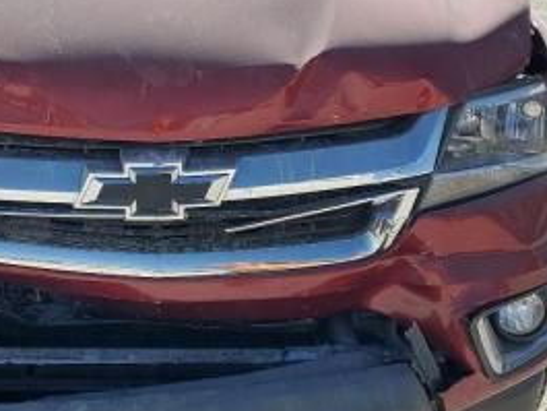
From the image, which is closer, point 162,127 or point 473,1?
point 162,127

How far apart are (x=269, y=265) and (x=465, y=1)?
0.78 metres

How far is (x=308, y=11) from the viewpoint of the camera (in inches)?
84.0

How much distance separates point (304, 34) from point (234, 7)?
177 mm

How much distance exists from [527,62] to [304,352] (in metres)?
0.83

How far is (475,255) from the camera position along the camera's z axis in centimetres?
215

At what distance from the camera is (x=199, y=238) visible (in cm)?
205

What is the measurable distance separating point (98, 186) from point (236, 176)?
10.9 inches

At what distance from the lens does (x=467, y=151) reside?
7.07ft

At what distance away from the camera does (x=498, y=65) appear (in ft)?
7.18

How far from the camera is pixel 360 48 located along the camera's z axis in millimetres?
2038

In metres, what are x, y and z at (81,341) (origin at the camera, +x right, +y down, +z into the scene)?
(-0.41, 0.29, 2.10)

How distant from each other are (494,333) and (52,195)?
101cm

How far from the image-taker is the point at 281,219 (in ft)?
6.67

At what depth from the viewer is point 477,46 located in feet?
7.10

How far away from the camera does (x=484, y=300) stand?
217 cm

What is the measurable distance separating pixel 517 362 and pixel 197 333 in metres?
0.70

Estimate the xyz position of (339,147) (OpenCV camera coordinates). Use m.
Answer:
(0.13, -0.12, 2.02)

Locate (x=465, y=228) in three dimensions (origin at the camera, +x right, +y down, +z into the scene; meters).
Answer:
(0.40, 0.04, 2.13)
